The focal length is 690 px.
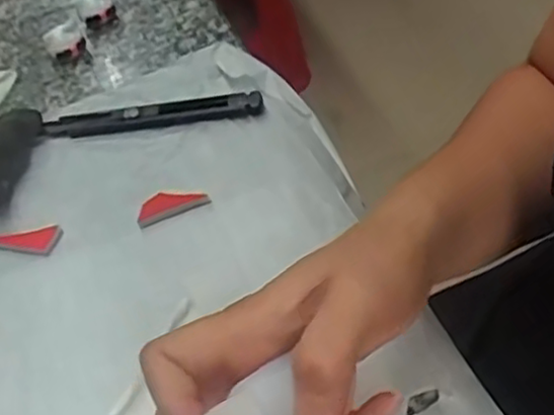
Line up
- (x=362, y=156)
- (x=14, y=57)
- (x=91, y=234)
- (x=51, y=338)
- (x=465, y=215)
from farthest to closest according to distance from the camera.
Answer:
(x=362, y=156), (x=14, y=57), (x=91, y=234), (x=51, y=338), (x=465, y=215)

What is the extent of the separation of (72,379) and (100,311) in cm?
3.5

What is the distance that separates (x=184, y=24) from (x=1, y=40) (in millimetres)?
127

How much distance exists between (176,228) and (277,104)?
10.3 centimetres

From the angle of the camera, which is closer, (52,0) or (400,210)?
(400,210)

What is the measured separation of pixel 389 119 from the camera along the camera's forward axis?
1.730m

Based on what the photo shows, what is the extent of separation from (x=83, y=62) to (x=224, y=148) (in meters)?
0.128

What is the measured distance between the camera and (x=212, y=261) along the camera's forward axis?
0.352 meters

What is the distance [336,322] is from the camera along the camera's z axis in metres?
0.211

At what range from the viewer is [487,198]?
299mm

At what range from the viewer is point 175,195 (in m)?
0.374

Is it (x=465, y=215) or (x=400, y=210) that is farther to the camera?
(x=465, y=215)

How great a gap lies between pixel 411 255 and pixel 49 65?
316 millimetres

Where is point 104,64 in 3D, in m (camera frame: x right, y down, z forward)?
(-0.113, -0.094, 0.460)

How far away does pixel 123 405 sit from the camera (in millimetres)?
306

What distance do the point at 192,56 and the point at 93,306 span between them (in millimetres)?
185

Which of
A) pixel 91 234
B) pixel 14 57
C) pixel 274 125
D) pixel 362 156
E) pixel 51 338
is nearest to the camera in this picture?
pixel 51 338

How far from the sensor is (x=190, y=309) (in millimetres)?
336

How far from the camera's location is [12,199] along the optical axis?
388 millimetres

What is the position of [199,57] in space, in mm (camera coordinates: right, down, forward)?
(-50, -97, 447)

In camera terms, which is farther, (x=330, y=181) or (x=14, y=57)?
(x=14, y=57)

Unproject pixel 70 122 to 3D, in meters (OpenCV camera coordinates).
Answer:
(-0.124, -0.051, 0.421)

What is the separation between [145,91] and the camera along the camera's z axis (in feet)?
1.409
